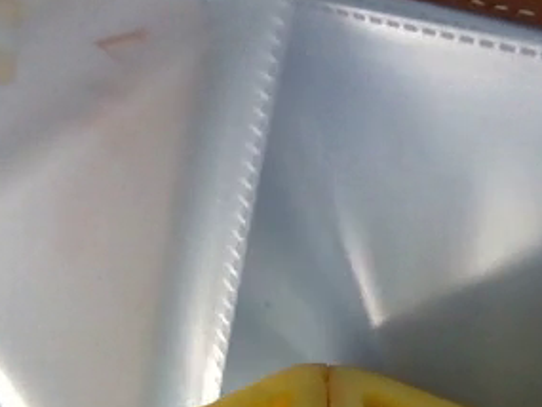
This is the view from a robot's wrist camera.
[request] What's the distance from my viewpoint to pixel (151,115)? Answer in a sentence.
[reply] Pixel (151,115) sits about 9.0 cm away.
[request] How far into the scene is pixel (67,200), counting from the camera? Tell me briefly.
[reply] 9.6 cm, roughly.
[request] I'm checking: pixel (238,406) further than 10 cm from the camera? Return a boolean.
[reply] false
